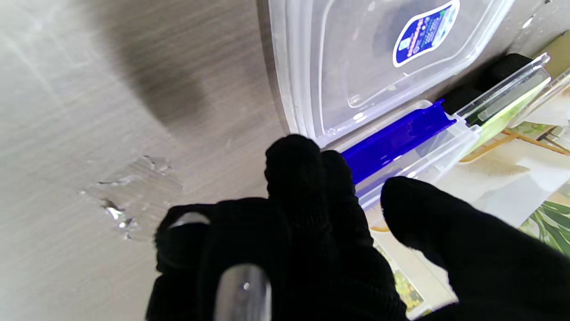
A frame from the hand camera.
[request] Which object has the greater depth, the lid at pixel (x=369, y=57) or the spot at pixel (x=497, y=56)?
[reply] The spot at pixel (x=497, y=56).
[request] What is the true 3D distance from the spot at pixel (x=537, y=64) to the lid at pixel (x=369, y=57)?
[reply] 0.270 m.
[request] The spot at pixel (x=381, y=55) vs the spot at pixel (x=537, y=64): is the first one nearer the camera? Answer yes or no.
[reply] Yes.
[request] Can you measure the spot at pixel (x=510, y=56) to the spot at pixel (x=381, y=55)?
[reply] 0.257 m.
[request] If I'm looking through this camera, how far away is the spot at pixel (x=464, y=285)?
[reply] 0.064 m.
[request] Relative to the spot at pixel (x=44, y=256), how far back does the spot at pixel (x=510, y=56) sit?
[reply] 0.161 m.
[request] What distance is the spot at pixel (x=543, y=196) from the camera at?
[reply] 0.515 m.
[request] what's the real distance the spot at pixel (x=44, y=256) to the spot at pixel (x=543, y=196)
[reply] 0.788 m.
